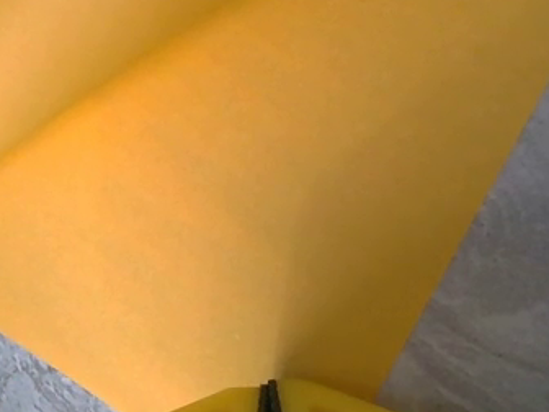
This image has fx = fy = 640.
**What depth would a depth sensor at the camera report for the surface at (79,367), in cm? Return JSON.**
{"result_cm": 11.9}

**Where along the depth axis is the surface at (180,4), counting from the camera, in cm? Return JSON.**
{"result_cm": 7.7}

**I want to know how far the surface at (365,236) is from the camera. [cm] Return JSON.**
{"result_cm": 8.3}

**What is the distance between the camera and the surface at (379,90), in cm? Return JSON.**
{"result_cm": 7.7}

**How far into the scene is the surface at (272,198), counting from the camera, in cm? Return JSON.**
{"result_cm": 8.8}

**Could you estimate how far the surface at (317,380) is from the camera, in cm? Return JSON.**
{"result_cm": 9.2}

**What distance is the surface at (258,360) from the camera at, in cm? Return JSON.**
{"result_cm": 9.7}

